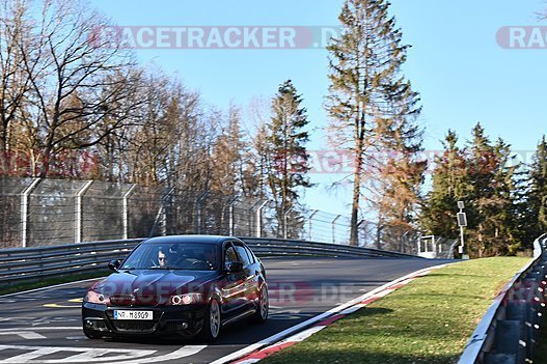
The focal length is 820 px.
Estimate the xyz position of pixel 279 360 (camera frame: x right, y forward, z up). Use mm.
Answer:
(65, 8752, -1892)

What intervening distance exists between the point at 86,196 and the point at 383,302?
38.6ft

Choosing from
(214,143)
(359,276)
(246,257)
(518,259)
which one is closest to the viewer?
(246,257)

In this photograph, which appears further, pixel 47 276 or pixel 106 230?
pixel 106 230

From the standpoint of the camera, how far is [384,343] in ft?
31.8

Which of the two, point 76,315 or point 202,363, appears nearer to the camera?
point 202,363

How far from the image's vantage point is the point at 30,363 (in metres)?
9.18

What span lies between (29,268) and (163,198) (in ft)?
26.1

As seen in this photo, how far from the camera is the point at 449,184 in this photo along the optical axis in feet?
260

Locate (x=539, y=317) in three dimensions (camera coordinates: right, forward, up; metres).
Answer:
(4.26, 13.56, -2.19)

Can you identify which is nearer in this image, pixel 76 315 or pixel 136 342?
pixel 136 342

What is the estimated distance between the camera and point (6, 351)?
10.1 meters

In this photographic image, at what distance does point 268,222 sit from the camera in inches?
1357

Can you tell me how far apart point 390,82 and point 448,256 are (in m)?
13.6

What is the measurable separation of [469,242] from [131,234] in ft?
190

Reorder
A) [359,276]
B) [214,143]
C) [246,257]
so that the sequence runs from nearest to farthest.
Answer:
[246,257] → [359,276] → [214,143]

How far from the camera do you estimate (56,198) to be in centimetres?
2268

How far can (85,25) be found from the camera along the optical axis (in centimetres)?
4273

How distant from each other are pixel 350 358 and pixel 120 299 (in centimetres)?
320

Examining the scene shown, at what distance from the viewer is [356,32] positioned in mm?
63613

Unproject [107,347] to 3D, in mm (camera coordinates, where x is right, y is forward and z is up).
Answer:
(-2097, 10298, -2100)

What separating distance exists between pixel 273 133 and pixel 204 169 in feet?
46.1

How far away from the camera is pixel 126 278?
35.4ft
